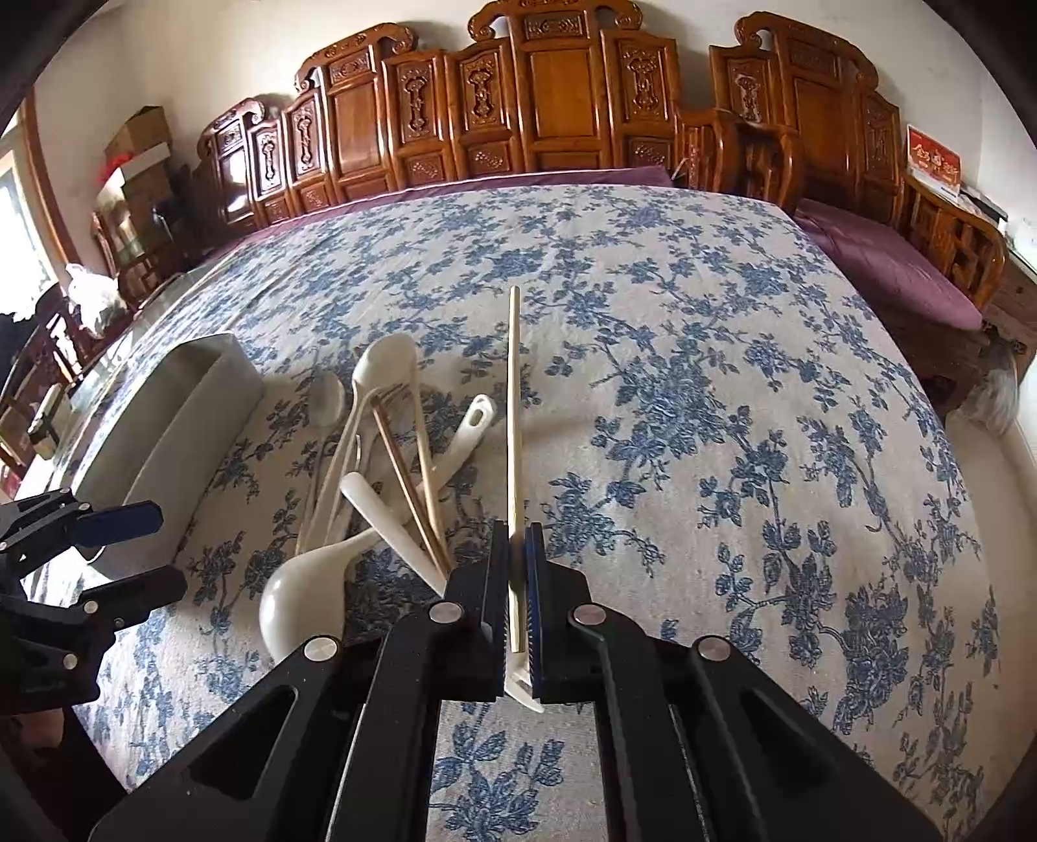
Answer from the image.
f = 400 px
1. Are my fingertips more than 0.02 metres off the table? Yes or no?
yes
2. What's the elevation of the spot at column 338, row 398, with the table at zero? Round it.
about 0.00 metres
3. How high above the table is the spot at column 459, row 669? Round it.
about 0.08 metres
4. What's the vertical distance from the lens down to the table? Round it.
about 0.16 metres
